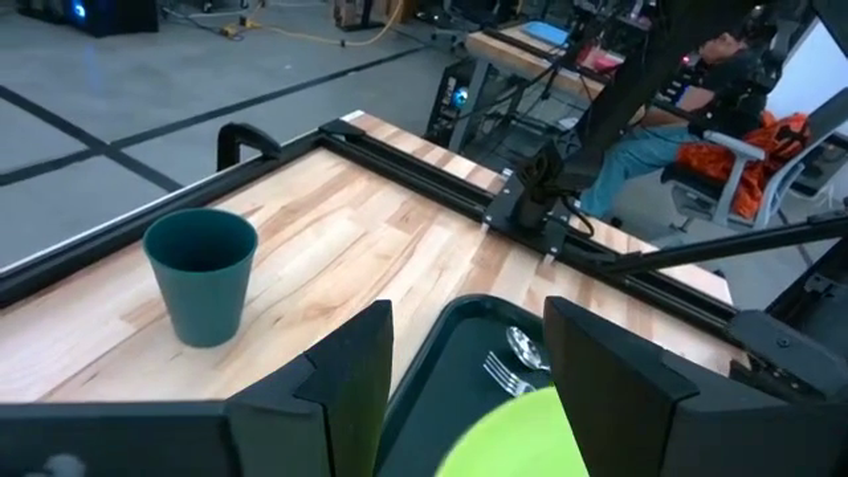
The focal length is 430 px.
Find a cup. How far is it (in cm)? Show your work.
Position in the image: (202, 240)
Endpoints: (188, 210), (235, 332)
Span in the image = sqrt((235 - 188)^2 + (332 - 210)^2) = 131 px
Real span ≈ 11.8 cm
Depth = focal length * real span / span in the image = 430 * 11.8 / 131 = 38.7 cm
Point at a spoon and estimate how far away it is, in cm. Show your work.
Position in the image: (522, 345)
Endpoints: (509, 327), (538, 370)
Span in the image = sqrt((538 - 509)^2 + (370 - 327)^2) = 52 px
Real span ≈ 5.6 cm
Depth = focal length * real span / span in the image = 430 * 5.6 / 52 = 46.3 cm
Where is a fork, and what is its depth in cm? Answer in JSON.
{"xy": [493, 366], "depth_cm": 45.8}
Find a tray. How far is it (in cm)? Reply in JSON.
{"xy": [448, 392], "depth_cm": 42.2}
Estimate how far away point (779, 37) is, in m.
1.449
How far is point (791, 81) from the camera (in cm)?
208.2
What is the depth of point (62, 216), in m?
1.533
